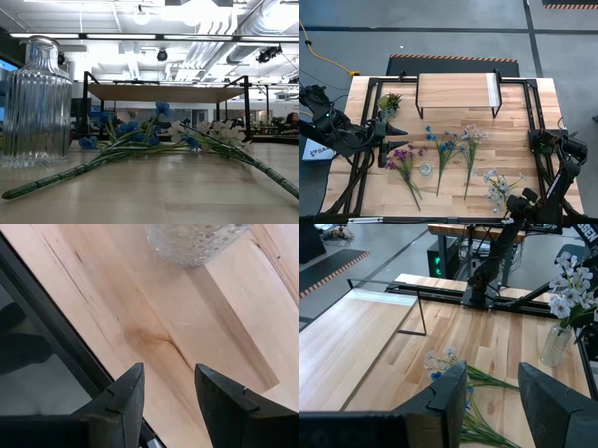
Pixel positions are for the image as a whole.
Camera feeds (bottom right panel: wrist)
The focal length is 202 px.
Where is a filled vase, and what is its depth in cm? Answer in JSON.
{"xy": [555, 345], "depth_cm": 53.4}
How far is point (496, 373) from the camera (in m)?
0.56
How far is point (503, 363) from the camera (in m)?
0.59
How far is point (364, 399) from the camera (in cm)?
48.4
